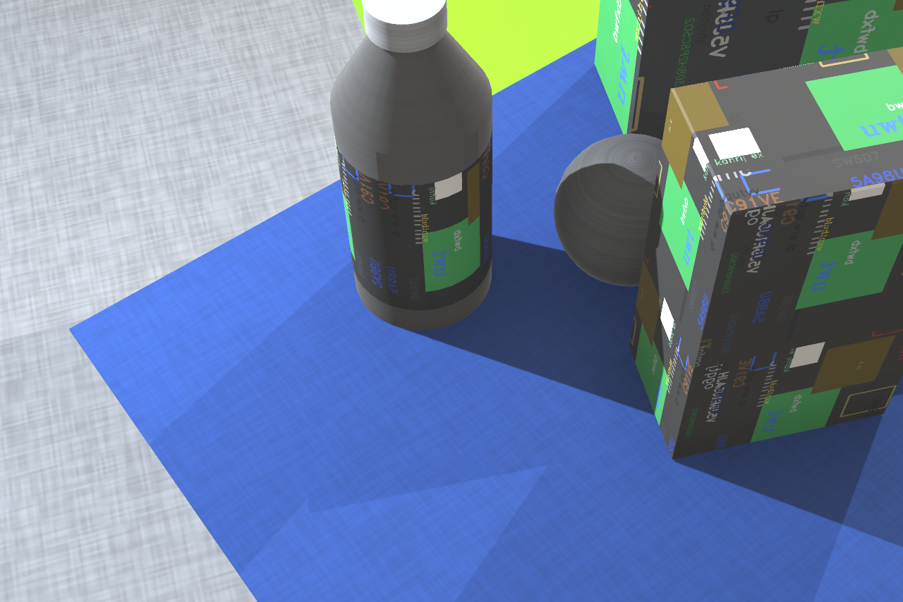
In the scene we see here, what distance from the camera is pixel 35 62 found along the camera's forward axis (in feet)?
5.32

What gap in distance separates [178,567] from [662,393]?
80.2cm

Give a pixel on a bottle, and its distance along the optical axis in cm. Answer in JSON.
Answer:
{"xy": [415, 166], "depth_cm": 46.7}

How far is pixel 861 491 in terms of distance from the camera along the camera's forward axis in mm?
501

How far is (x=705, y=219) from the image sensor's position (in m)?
0.41

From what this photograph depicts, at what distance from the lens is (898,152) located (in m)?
0.40

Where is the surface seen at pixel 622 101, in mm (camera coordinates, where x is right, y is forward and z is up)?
(84, 610, 97)

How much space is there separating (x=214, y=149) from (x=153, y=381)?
1.02 m

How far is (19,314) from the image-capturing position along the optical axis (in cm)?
138.0

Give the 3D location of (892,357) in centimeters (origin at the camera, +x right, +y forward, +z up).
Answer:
(17.0, 48.3, -2.2)

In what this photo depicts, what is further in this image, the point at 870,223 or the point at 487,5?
the point at 487,5

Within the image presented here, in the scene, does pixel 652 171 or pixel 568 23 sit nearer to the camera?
pixel 652 171

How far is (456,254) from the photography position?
20.35 inches

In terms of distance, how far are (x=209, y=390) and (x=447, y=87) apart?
0.17m

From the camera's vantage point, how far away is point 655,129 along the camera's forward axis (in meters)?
0.61

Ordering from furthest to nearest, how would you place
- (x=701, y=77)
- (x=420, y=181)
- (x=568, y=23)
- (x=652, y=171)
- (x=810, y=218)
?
(x=568, y=23), (x=701, y=77), (x=652, y=171), (x=420, y=181), (x=810, y=218)

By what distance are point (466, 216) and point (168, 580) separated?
79.8 cm

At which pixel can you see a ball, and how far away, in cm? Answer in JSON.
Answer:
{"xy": [609, 206], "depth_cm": 51.7}

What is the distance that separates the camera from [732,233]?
0.40m
